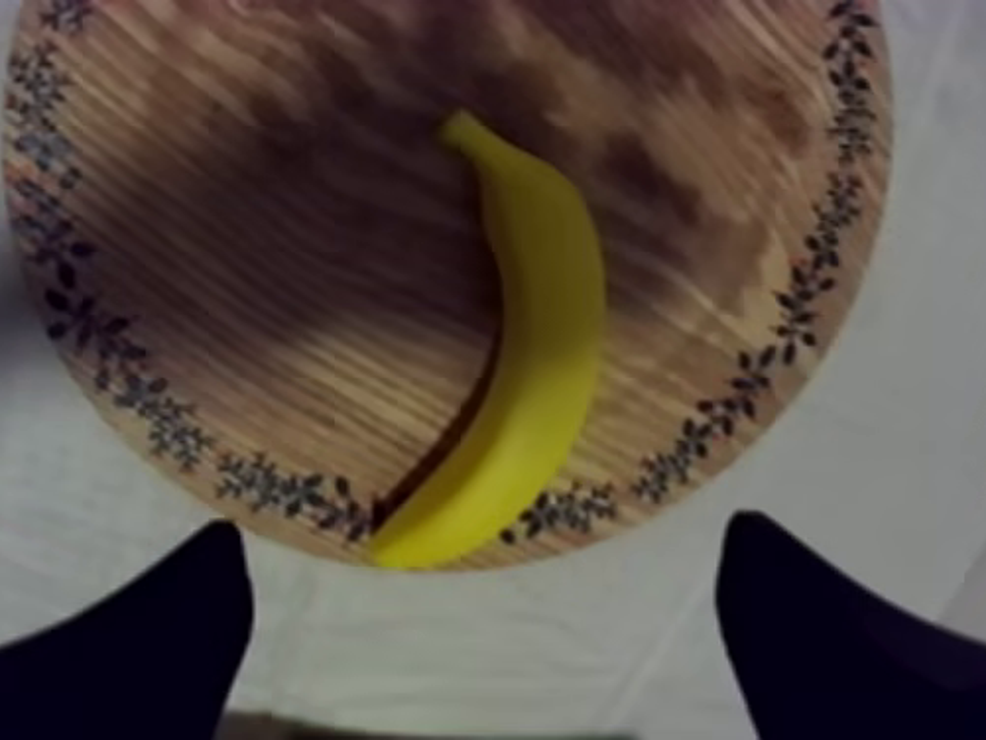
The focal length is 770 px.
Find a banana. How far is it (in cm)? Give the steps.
Location: (530, 357)
Edges: (458, 560), (537, 160)
Size in pixels = sqrt((537 - 458)**2 + (560 - 160)**2) = 408 px
Real size ~ 12.9 cm
Distance from the camera = focal length * real size / size in pixels = 770 * 12.9 / 408 = 24.3 cm
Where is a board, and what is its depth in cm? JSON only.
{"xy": [225, 256], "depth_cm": 22.3}
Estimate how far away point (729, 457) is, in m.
0.286
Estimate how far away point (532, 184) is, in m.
0.218
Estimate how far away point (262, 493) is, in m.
0.248
